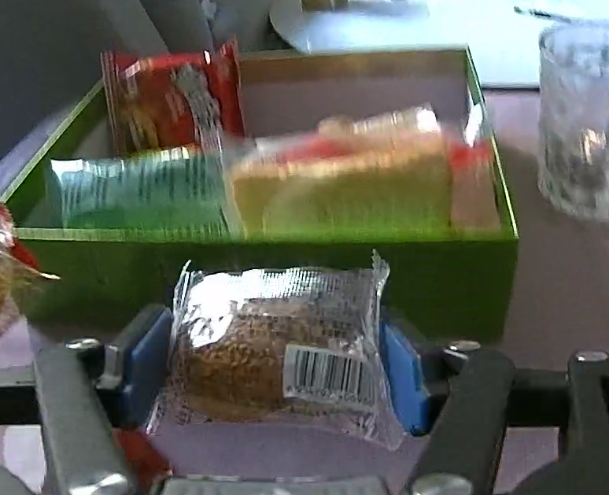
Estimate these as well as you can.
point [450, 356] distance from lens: 10.0 cm
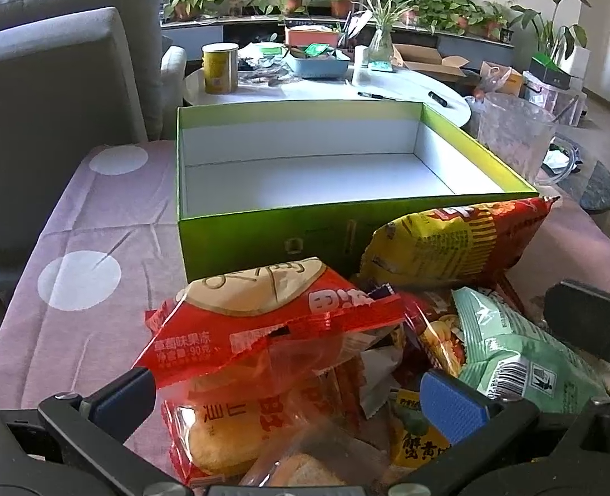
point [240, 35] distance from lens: 215.8 cm
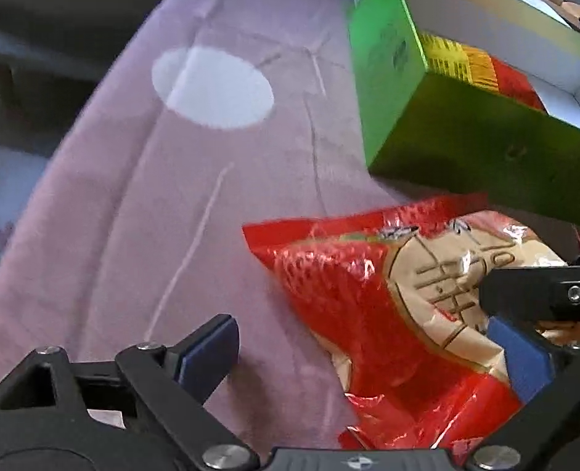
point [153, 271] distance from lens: 16.9 cm
